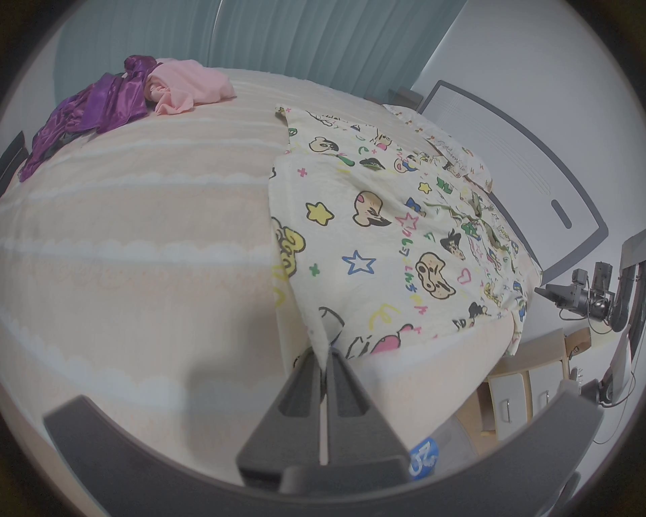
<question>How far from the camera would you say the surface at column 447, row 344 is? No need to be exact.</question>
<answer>0.11m</answer>
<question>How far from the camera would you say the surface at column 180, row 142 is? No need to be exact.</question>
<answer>0.14m</answer>
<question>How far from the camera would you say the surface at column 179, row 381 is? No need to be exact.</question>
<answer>0.06m</answer>
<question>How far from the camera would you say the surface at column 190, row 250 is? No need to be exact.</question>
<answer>0.09m</answer>
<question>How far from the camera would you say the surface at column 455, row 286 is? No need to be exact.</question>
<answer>0.14m</answer>
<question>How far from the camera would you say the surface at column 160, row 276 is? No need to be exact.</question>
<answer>0.08m</answer>
